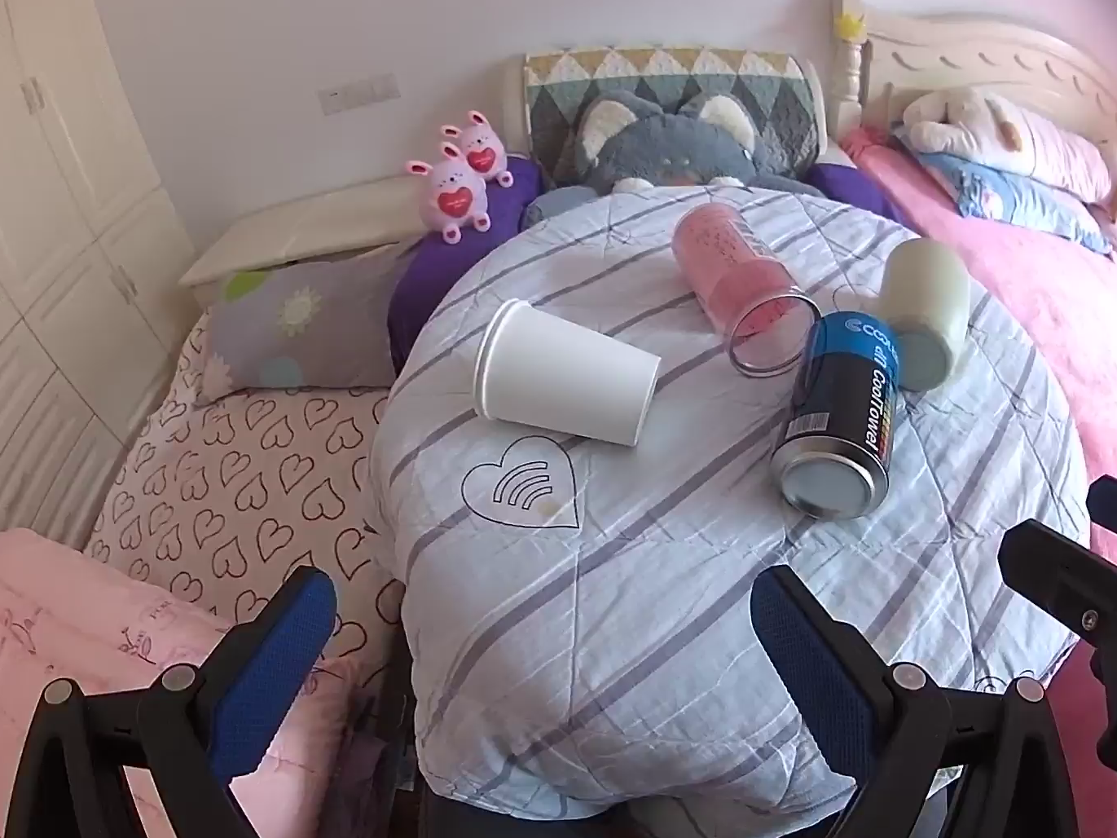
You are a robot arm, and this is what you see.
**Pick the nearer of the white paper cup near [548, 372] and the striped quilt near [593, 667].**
striped quilt

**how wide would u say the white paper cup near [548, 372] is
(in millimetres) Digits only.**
60

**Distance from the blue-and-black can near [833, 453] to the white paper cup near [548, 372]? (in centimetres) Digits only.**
15

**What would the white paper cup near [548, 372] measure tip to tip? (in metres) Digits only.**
0.10

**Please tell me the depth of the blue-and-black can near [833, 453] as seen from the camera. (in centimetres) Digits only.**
21

